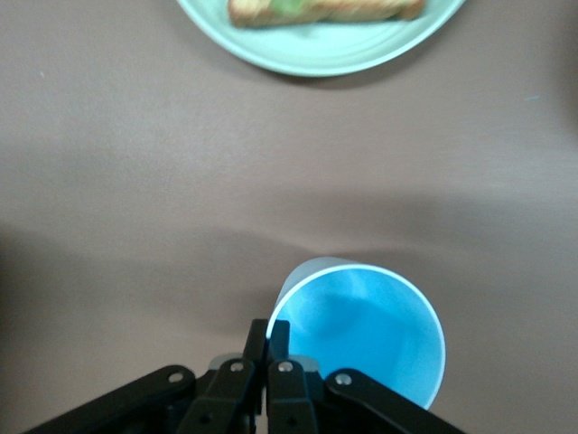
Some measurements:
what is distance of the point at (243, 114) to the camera The point at (243, 114) sits 9.2 in from the camera.
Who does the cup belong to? The photo can't tell me who owns the cup.
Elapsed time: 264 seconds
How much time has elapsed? 264 seconds have elapsed.
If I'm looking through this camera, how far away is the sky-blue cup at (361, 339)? The sky-blue cup at (361, 339) is at a depth of 8.1 in.
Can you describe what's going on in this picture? A black gripper is at the rim of a blue cup on a plain greyish surface, with part of a pale green plate holding some bread at the top.
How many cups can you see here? Just one.
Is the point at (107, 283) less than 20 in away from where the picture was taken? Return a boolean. True
